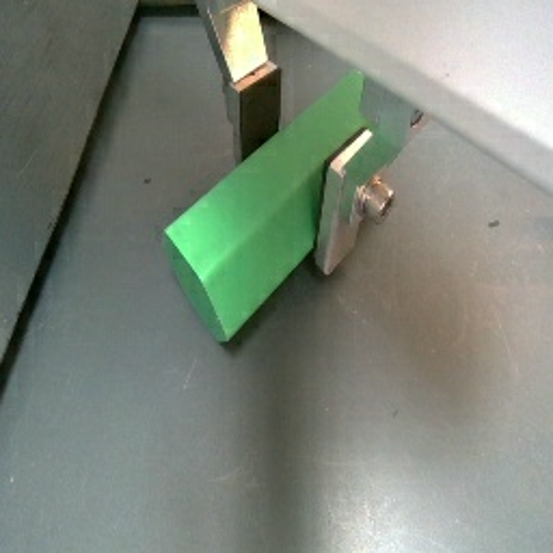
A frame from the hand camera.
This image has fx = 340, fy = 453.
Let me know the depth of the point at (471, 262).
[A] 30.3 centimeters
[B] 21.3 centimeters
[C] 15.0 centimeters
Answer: C
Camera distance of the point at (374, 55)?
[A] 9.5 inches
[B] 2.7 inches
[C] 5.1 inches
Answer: B
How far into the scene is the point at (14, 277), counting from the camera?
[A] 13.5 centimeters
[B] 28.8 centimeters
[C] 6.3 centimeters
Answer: A
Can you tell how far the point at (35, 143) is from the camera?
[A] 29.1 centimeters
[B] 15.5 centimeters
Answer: B
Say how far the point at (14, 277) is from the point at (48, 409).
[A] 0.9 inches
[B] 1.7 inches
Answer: B
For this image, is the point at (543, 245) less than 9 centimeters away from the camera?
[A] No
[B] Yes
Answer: A
